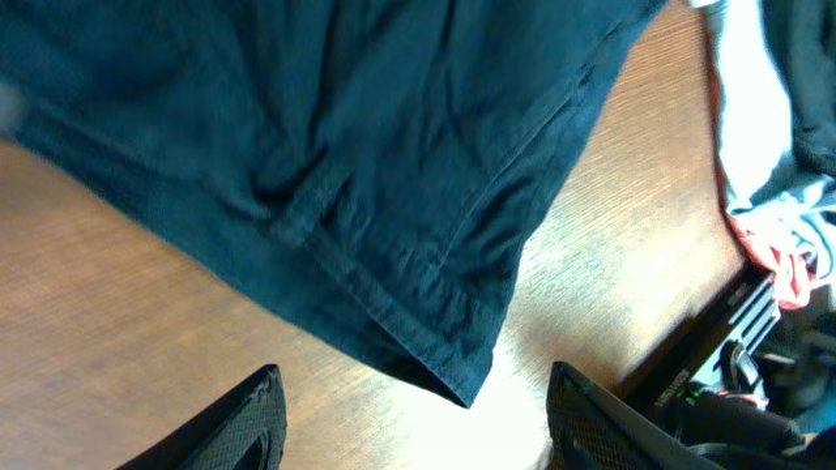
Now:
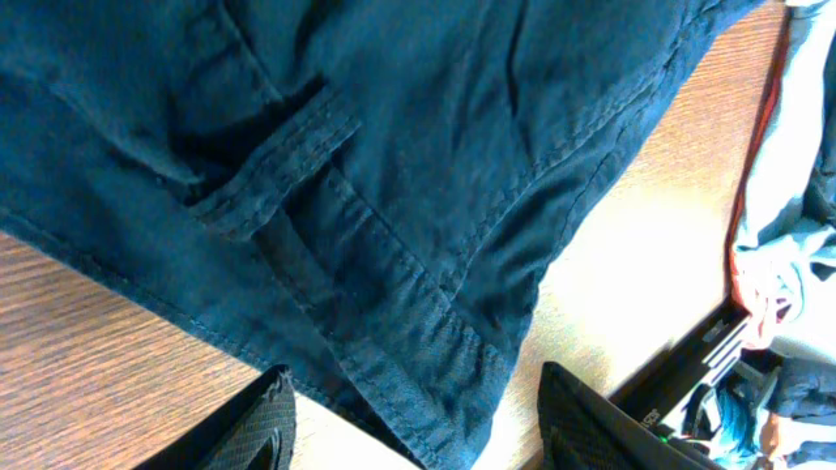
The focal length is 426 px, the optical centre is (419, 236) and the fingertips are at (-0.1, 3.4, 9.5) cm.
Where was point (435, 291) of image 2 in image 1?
[424, 263]
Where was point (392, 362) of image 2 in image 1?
[399, 304]
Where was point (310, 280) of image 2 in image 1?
[340, 262]
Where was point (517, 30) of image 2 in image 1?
[450, 89]
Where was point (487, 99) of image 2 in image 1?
[438, 137]
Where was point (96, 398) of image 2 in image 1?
[231, 365]
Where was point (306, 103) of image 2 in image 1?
[319, 162]
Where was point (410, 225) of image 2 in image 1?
[399, 223]
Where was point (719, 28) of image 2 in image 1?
[626, 42]
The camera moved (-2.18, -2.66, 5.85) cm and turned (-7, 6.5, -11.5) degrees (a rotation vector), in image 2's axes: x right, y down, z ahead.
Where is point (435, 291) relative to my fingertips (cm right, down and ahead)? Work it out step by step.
In image 1: (424, 263)
Lens distortion: small
Corrected for the turn = (424, 263) rotated by (7, -6.5, 11.5) degrees = (375, 207)
Parallax in y = 207 - 291 = -84 px
Pixels from centre = 207 - 236 = -29 px
Depth = (focal length · move down - pixels from centre · move ahead) / parallax = (426 · (-2.66) - (-29) · 5.85) / (-84) = (-1133.16 - (-169.65)) / (-84) = -963.51 / (-84) = 11.5 cm
Right of the camera = (x - centre x) · depth / focal length = (435 - 419) · 11.5 / 426 = 0.4 cm
Down from the camera = (y - centre y) · depth / focal length = (291 - 236) · 11.5 / 426 = 1.5 cm
From the fingertips = (right, down, depth) - fingertips = (0.4, 1.5, 11.5) - (-0.1, 3.4, 9.5) = (0.5, -1.9, 2.0) cm
Would closing now pinch that exact spot? no
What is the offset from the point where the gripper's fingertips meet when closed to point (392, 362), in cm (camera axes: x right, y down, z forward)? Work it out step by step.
In image 1: (399, 304)
Lens distortion: small
Corrected for the turn = (399, 304) rotated by (7, -6.5, 11.5) degrees = (343, 242)
Parallax in y = 242 - 362 = -120 px
Pixels from centre = 242 - 236 = 6 px
Depth = (focal length · move down - pixels from centre · move ahead) / parallax = (426 · (-2.66) - 6 · 5.85) / (-120) = (-1133.16 - 35.1) / (-120) = -1168.26 / (-120) = 9.7 cm
Right of the camera = (x - centre x) · depth / focal length = (392 - 419) · 9.7 / 426 = -0.6 cm
Down from the camera = (y - centre y) · depth / focal length = (362 - 236) · 9.7 / 426 = 2.9 cm
From the fingertips = (right, down, depth) - fingertips = (-0.6, 2.9, 9.7) - (-0.1, 3.4, 9.5) = (-0.5, -0.5, 0.2) cm
Would closing now pinch that exact spot? yes
